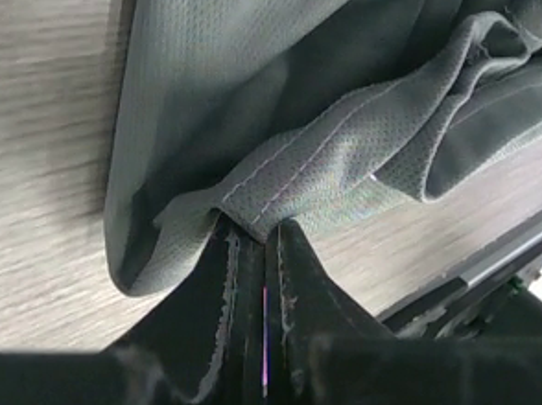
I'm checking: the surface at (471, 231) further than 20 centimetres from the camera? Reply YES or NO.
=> YES
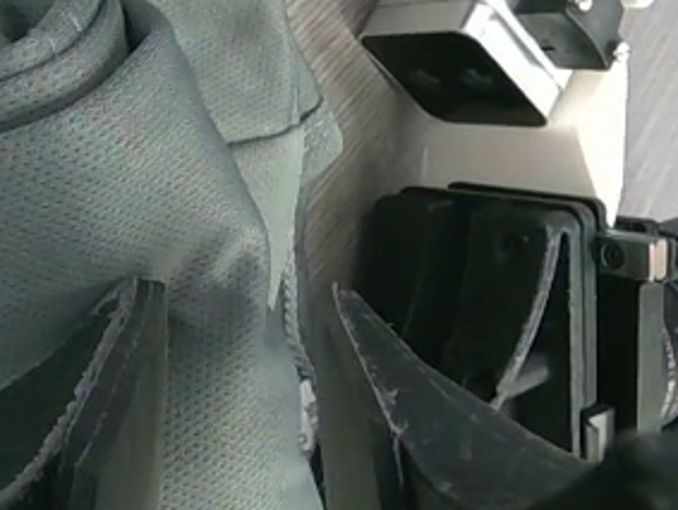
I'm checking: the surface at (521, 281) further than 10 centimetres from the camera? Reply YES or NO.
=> YES
